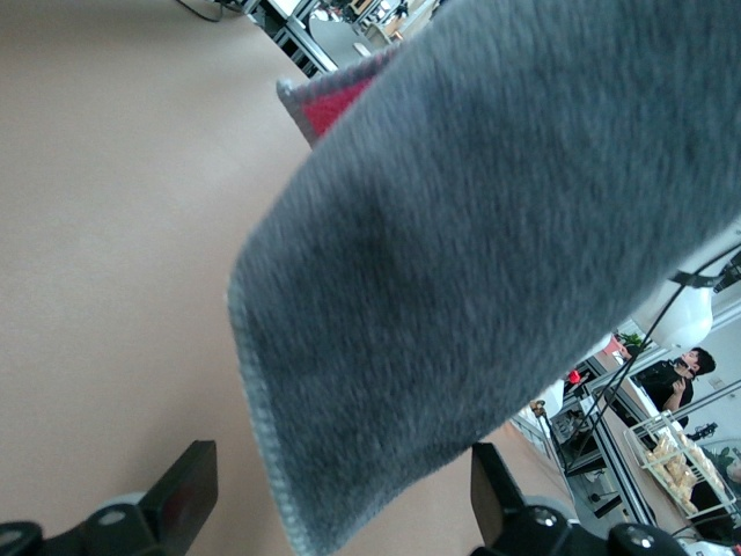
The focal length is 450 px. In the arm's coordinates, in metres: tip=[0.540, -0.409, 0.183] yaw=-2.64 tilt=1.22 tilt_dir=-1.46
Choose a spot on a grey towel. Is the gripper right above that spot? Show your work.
Grey towel: at (486, 265)
Spot straight below the gripper: (345, 452)
Offset right in the image ~ -0.027 m, ignoring height (the point only appears right of the landing spot because of the viewpoint)
Offset up in the image ~ 0.002 m
Image right, in the arm's axes = (cos(yaw), sin(yaw)) = (cos(-2.64), sin(-2.64)) = (-0.877, -0.481)
Image up, in the arm's axes = (-sin(yaw), cos(yaw)) = (0.481, -0.877)
Move = offset right * image right + offset up * image up = -0.027 * (-0.877, -0.481) + 0.002 * (0.481, -0.877) = (0.025, 0.011) m
Goal = tip + move = (0.540, -0.409) + (0.025, 0.011) = (0.565, -0.398) m
Length of the move = sqrt(0.025**2 + 0.011**2) = 0.027 m
Lined up (within 0.02 m)? 0.027 >= 0.02, so no
